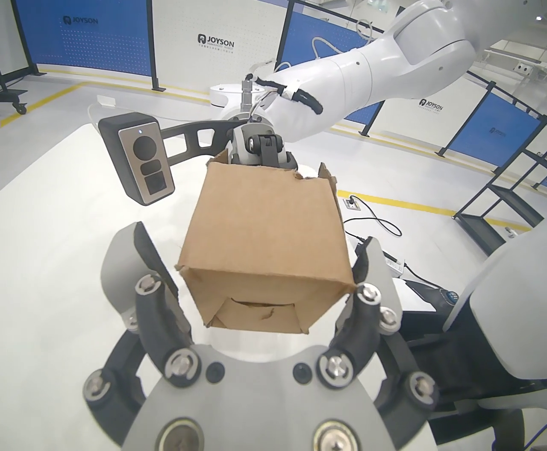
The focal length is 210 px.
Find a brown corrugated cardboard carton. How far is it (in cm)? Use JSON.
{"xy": [265, 260], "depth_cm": 8.8}
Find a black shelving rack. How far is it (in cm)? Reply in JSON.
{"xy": [475, 226], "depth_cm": 171.0}
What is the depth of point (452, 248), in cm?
151.1
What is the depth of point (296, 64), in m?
2.337
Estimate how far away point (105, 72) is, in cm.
231.6
